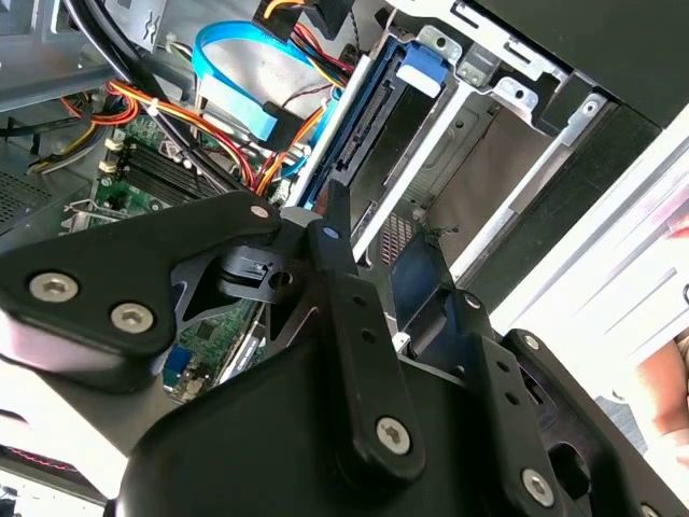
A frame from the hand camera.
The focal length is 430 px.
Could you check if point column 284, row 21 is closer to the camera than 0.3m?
yes
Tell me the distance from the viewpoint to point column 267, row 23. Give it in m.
0.163m
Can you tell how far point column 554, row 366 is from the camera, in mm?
108mm
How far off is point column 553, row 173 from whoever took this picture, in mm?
164mm
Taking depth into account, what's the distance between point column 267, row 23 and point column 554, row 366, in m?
0.154m
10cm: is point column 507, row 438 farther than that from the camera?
no
